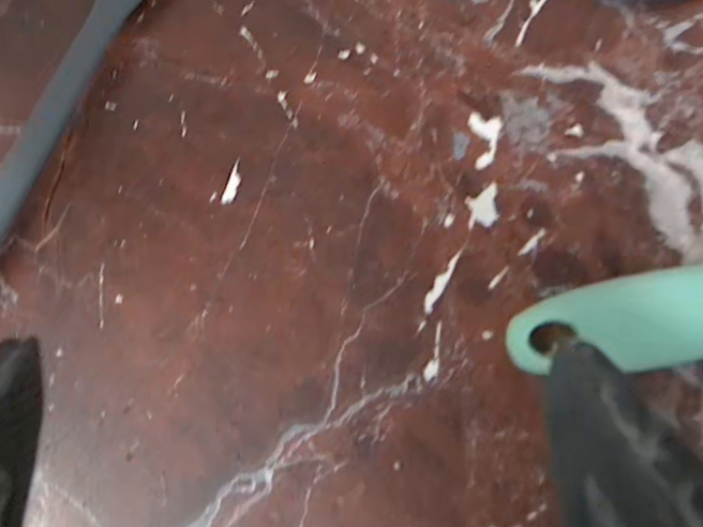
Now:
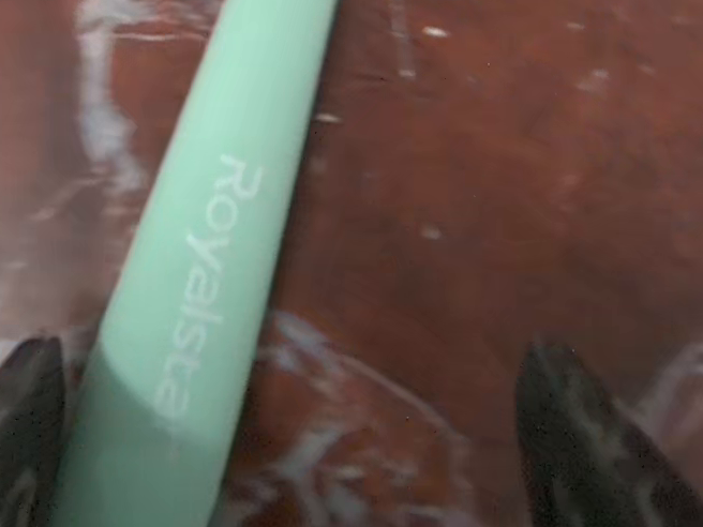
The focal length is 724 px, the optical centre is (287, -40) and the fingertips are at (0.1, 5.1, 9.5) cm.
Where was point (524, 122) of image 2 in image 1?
[159, 346]
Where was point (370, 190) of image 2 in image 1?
[77, 391]
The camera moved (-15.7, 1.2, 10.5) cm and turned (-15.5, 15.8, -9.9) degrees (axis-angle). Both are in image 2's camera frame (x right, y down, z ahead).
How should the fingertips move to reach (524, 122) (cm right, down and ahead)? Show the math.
In image 1: (159, 346)
Lens distortion: small
Without the rotation = (159, 346) rotated by (15.5, -15.8, 9.9) degrees = (-89, 102)
Shift in x = -89 - 524 = -613 px
Pixels from centre = -89 - 287 = -376 px
Depth = (focal length · move right - pixels from centre · move ahead) / shift = (724 · (-15.7) - (-376) · 10.5) / (-613) = (-11366.8 - (-3948)) / (-613) = -7418.8 / (-613) = 12.1 cm
Right of the camera = (x - centre x) · depth / focal length = (524 - 287) · 12.1 / 724 = 4.0 cm
Down from the camera = (y - centre y) · depth / focal length = (122 - (-40)) · 12.1 / 724 = 2.7 cm
From the fingertips = (right, down, depth) - fingertips = (4.0, 2.7, 12.1) - (0.1, 5.1, 9.5) = (3.9, -2.4, 2.6) cm
Between the fingers? no
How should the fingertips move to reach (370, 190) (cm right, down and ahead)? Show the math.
In image 1: (77, 391)
Lens distortion: small
Without the rotation = (77, 391) rotated by (15.5, -15.8, 9.9) degrees = (-185, 137)
Shift in x = -185 - 370 = -555 px
Pixels from centre = -185 - 287 = -472 px
Depth = (focal length · move right - pixels from centre · move ahead) / shift = (724 · (-15.7) - (-472) · 10.5) / (-555) = (-11366.8 - (-4956)) / (-555) = -6410.8 / (-555) = 11.6 cm
Right of the camera ≈ 1.3 cm
Down from the camera ≈ 3.4 cm
From the fingertips = (right, down, depth) - fingertips = (1.3, 3.4, 11.6) - (0.1, 5.1, 9.5) = (1.2, -1.7, 2.1) cm
Between the fingers? no
